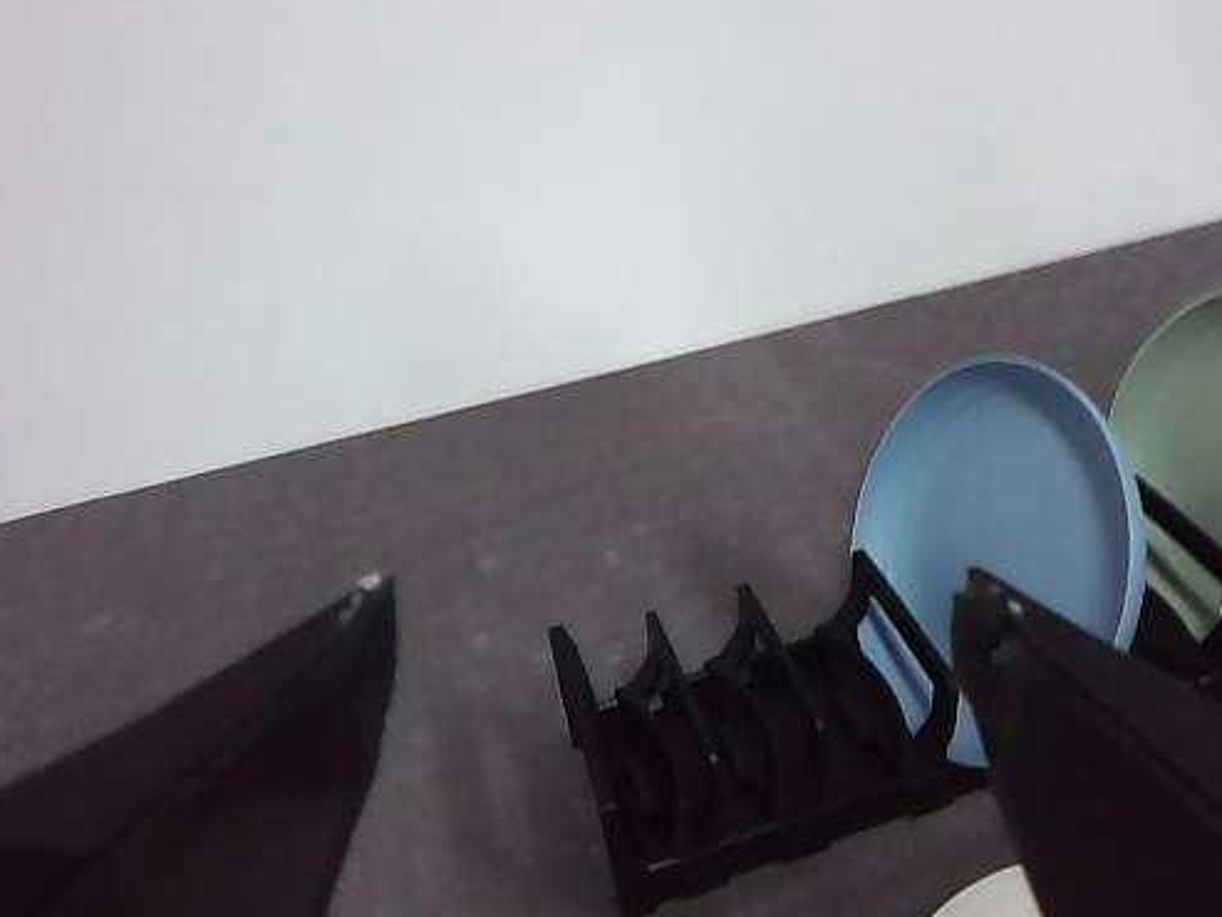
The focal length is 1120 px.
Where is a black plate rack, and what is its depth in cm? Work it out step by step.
Position in the image: (734, 764)
Endpoints: (739, 623), (804, 854)
Apparent span = √((804 − 739)² + (854 − 623)²) = 240 px
Actual span ≈ 12.3 cm
Depth = focal length × actual span / apparent span = 1120 × 12.3 / 240 = 57.4 cm
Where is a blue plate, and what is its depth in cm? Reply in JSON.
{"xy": [997, 474], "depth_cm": 59.1}
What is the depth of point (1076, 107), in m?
0.956
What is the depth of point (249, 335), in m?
0.847
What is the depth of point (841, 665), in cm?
61.8
